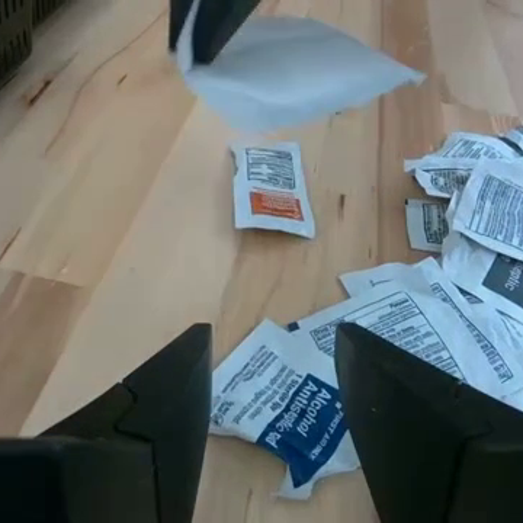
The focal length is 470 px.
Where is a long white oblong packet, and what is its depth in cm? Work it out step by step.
Location: (278, 408)
Opposite edges: (228, 357), (353, 470)
Size in the image = sqrt((353 - 228)^2 + (470 - 357)^2) = 169 px
Actual size ≈ 4.8 cm
Distance = focal length * actual size / size in the image = 470 * 4.8 / 169 = 13.3 cm
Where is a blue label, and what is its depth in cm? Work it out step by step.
Location: (304, 435)
Opposite edges: (281, 412), (333, 452)
Size in the image = sqrt((333 - 281)^2 + (452 - 412)^2) = 66 px
Actual size ≈ 1.7 cm
Distance = focal length * actual size / size in the image = 470 * 1.7 / 66 = 12.1 cm
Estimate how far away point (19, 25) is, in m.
0.236
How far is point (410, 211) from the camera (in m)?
0.202
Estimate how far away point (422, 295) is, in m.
0.154
